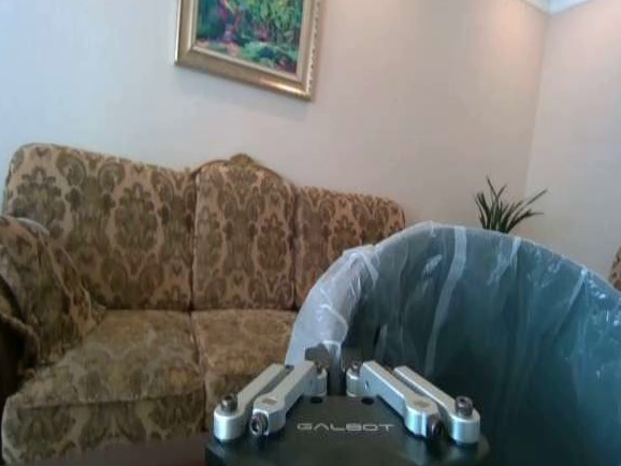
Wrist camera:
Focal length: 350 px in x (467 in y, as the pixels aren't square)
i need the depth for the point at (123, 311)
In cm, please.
It's roughly 149.5 centimetres from the lens.
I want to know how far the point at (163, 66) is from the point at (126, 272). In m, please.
~0.852 metres
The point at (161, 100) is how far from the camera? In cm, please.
186.4 centimetres.
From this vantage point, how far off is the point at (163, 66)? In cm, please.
Approximately 185.3 centimetres.
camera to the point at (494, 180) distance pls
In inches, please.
Its depth is about 115.5 inches.
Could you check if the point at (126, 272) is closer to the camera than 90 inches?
yep
